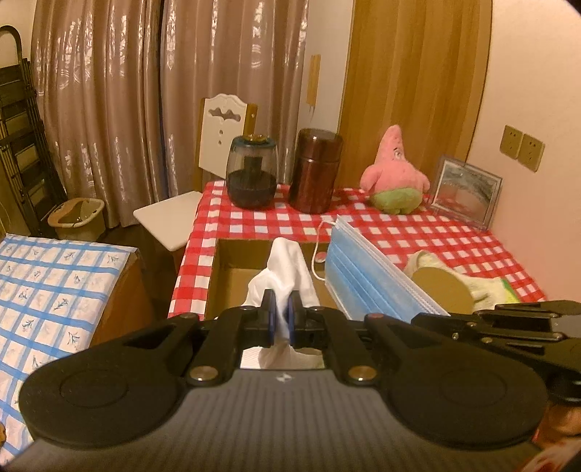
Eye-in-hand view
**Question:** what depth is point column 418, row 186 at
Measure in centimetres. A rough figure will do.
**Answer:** 66 cm

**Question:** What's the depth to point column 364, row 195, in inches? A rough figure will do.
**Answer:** 30 in

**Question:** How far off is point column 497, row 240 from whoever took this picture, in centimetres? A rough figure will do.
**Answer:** 63 cm

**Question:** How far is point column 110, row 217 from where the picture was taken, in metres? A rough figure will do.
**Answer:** 1.65 m

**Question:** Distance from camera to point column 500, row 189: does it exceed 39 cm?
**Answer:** Yes

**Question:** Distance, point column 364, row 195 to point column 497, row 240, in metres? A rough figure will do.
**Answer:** 0.45 m

